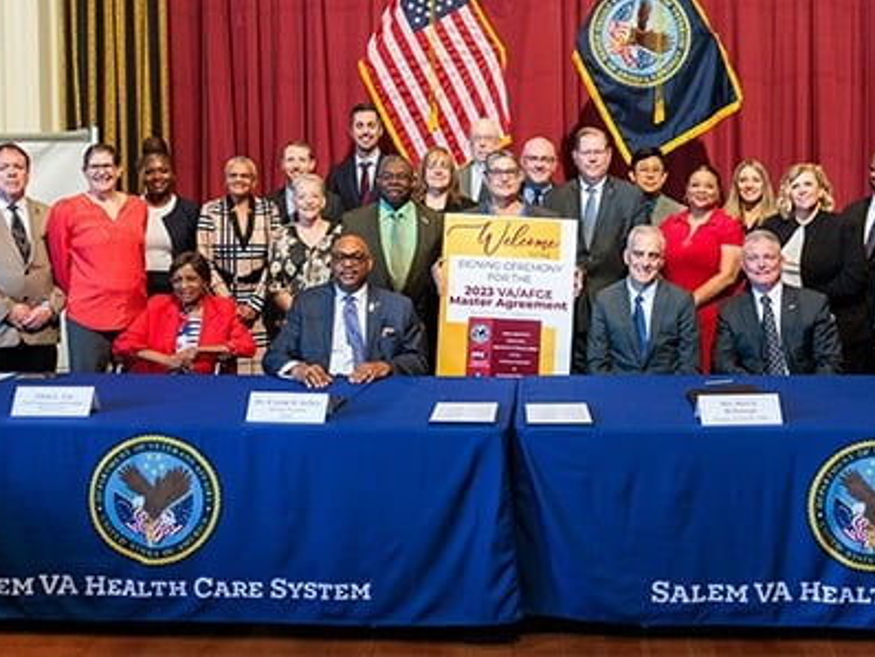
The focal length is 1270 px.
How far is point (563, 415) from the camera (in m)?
3.06
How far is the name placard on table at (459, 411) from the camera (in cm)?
307.8
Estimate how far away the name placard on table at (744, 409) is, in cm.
299.0
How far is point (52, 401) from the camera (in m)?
3.10
